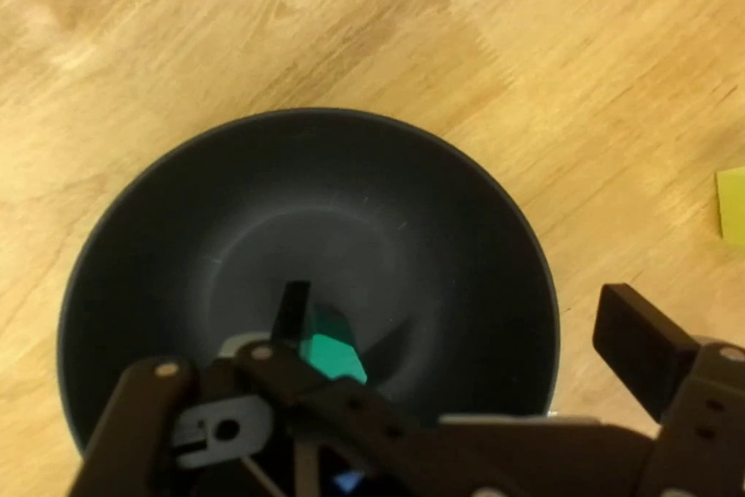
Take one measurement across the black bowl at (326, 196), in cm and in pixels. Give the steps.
Real size ≈ 15.6 cm
Edges: (67, 288), (542, 252)
Size in the image = sqrt((542 - 67)^2 + (288 - 252)^2) = 476 px
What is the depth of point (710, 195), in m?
0.26
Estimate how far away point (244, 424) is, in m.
0.12
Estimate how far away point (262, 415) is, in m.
0.11
